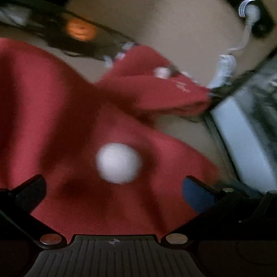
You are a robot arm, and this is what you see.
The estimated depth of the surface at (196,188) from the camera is 125 mm.
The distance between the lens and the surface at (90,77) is 369 mm.
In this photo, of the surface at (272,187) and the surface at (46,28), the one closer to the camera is the surface at (46,28).
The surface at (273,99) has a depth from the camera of 457 mm.
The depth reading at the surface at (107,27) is 398 mm.
